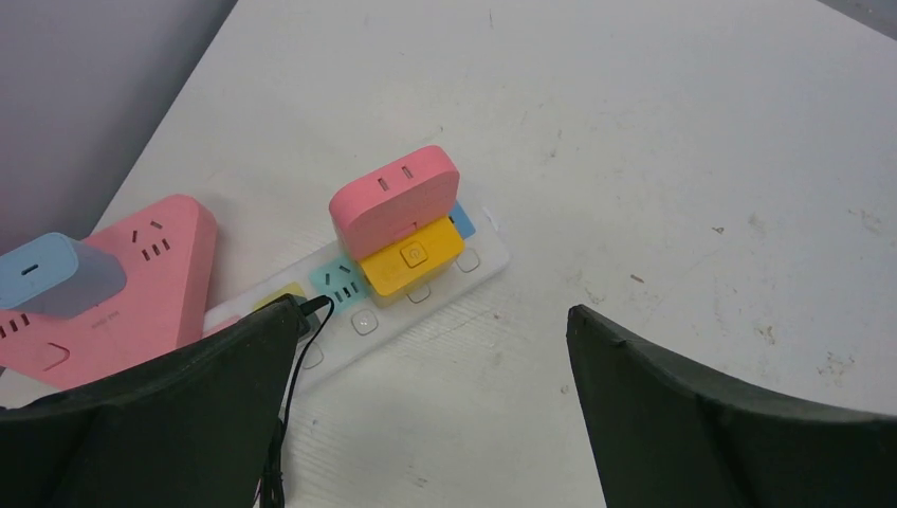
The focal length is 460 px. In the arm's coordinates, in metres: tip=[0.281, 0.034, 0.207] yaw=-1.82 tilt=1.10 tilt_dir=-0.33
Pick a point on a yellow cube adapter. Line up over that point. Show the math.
Yellow cube adapter: at (403, 265)
Where the gripper would land: (399, 336)
Offset right in the image: about -0.003 m
Offset up in the image: about 0.036 m
Image right, in the arm's axes = (cos(yaw), sin(yaw)) = (cos(-1.82), sin(-1.82)) = (-0.247, -0.969)
Image up, in the arm's axes = (-sin(yaw), cos(yaw)) = (0.969, -0.247)
Move = offset right * image right + offset up * image up = -0.003 * (-0.247, -0.969) + 0.036 * (0.969, -0.247) = (0.036, -0.006) m
Target = tip + move = (0.281, 0.034) + (0.036, -0.006) = (0.317, 0.028) m
Distance to move = sqrt(0.036^2 + (-0.006)^2) = 0.036 m
Already lined up (within 0.02 m)? 0.036 >= 0.02, so no
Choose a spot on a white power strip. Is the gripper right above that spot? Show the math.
White power strip: at (360, 328)
Where the gripper would land: (399, 336)
Offset right in the image: about -0.027 m
Offset up in the image: about 0.004 m
Image right, in the arm's axes = (cos(yaw), sin(yaw)) = (cos(-1.82), sin(-1.82)) = (-0.247, -0.969)
Image up, in the arm's axes = (-sin(yaw), cos(yaw)) = (0.969, -0.247)
Move = offset right * image right + offset up * image up = -0.027 * (-0.247, -0.969) + 0.004 * (0.969, -0.247) = (0.011, 0.025) m
Target = tip + move = (0.281, 0.034) + (0.011, 0.025) = (0.292, 0.059) m
Distance to move = sqrt(0.011^2 + 0.025^2) = 0.027 m
Lined up (within 0.02 m)? 0.027 >= 0.02, so no
